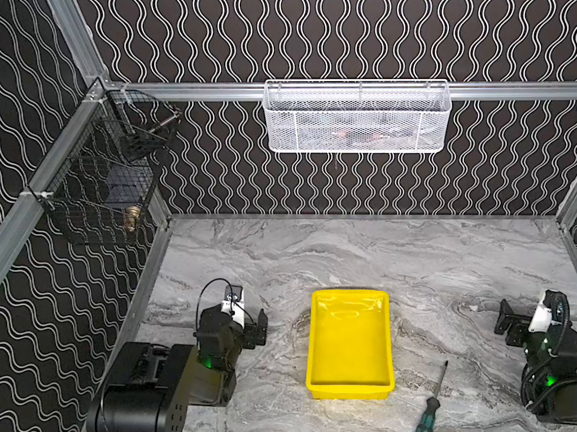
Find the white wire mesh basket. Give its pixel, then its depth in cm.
(352, 108), 60.6 cm
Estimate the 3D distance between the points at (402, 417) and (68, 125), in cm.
89.7
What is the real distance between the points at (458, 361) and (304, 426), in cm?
36.8
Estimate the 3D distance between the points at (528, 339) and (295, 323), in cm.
51.1
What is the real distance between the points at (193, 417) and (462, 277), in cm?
72.1
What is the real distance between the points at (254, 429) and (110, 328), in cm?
44.1
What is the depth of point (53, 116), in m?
0.805
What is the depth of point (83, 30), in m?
0.848
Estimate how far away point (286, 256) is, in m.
1.144
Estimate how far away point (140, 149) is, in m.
0.936
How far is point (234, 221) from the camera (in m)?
1.222
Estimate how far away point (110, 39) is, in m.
0.884
